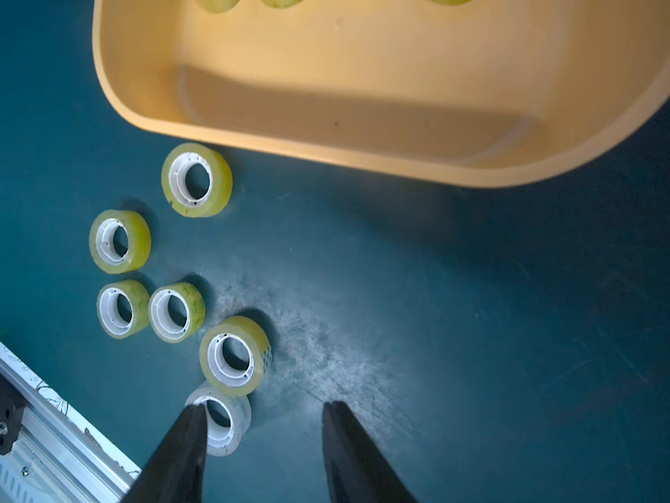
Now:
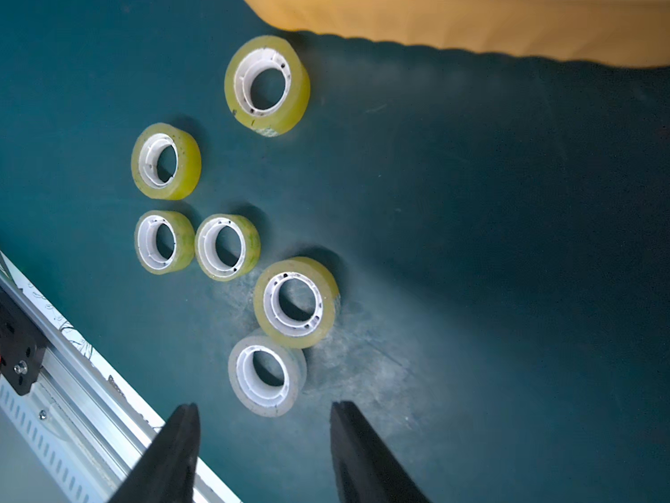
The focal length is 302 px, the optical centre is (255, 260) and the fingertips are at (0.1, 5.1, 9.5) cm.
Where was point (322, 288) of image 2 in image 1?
[251, 345]
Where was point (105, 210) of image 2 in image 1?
[70, 280]
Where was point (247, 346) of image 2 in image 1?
[198, 396]
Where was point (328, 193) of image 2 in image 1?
[254, 264]
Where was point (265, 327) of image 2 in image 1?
[210, 380]
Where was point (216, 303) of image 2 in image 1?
[173, 358]
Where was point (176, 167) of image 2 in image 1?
[128, 246]
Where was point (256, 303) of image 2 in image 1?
[202, 360]
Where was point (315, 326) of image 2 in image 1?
[250, 376]
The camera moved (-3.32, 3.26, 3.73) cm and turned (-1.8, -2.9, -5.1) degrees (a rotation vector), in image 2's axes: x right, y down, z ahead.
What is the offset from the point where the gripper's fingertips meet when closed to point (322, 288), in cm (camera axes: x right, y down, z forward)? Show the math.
Match in image 1: (251, 345)
Lens distortion: small
Corrected for the turn = (251, 345) rotated by (1.8, 2.9, 5.1) degrees = (259, 335)
Shift in x = 259 − 322 = -63 px
Pixels from centre = 259 − 255 = 4 px
Depth = (focal length × move right − pixels from centre × move ahead) / shift = (302 × (-3.32) − 4 × 3.73) / (-63) = (-1002.64 − 14.92) / (-63) = -1017.56 / (-63) = 16.2 cm
Right of the camera = (x − centre x) × depth / focal length = (322 − 255) × 16.2 / 302 = 3.6 cm
Down from the camera = (y − centre y) × depth / focal length = (288 − 260) × 16.2 / 302 = 1.5 cm
Offset = (right, down, depth) − fingertips = (3.6, 1.5, 16.2) − (0.1, 5.1, 9.5) = (3.5, -3.6, 6.7) cm
Between the fingers? no
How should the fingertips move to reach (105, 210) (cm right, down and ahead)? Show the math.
Match in image 1: (70, 280)
Lens distortion: small, but non-square pixels can throw off triangulation
Depth ≈ 25.6 cm
Right of the camera ≈ -12.8 cm
Down from the camera ≈ -4.0 cm
Offset = (right, down, depth) − fingertips = (-12.8, -4.0, 25.6) − (0.1, 5.1, 9.5) = (-12.9, -9.1, 16.1) cm
Between the fingers? no
